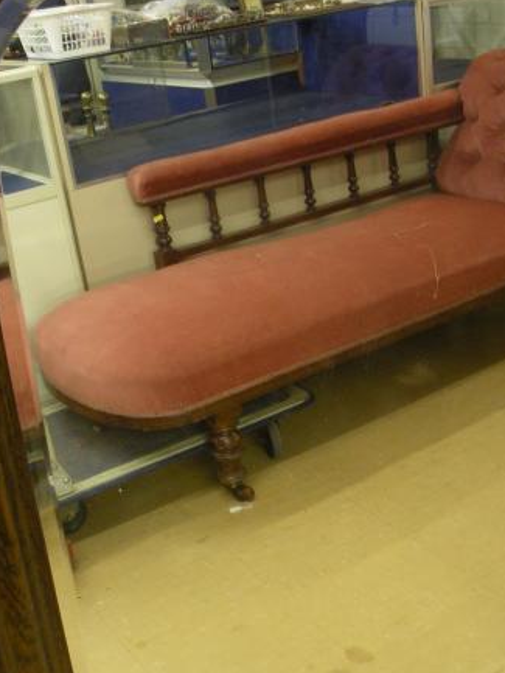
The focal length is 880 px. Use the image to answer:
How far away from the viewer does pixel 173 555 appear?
104 cm

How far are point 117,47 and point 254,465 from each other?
528 millimetres

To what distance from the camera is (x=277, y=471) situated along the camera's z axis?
43.6 inches

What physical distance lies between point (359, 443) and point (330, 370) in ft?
0.49

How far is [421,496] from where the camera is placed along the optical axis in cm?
126

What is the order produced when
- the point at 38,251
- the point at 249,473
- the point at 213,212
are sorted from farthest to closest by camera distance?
the point at 249,473
the point at 213,212
the point at 38,251

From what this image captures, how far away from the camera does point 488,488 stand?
4.32 feet

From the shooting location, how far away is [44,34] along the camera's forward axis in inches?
26.5

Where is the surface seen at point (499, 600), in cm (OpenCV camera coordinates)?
(39, 42, 135)

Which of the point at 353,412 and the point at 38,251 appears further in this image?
the point at 353,412

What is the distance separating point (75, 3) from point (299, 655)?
0.92m

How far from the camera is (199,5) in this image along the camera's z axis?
767mm

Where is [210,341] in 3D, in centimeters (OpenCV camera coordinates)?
(-5, 1, 97)

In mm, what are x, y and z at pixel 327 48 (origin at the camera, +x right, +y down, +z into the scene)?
(76, -289, 906)

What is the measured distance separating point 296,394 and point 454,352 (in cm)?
25

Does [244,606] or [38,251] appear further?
[244,606]

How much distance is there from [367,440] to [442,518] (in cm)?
24

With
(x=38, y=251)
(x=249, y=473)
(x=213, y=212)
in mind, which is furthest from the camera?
(x=249, y=473)

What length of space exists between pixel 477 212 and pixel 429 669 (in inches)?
26.6

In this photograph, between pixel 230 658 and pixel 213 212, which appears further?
pixel 230 658

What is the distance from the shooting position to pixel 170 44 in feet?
2.63

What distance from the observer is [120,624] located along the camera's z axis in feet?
3.24

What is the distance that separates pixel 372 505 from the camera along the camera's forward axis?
124cm
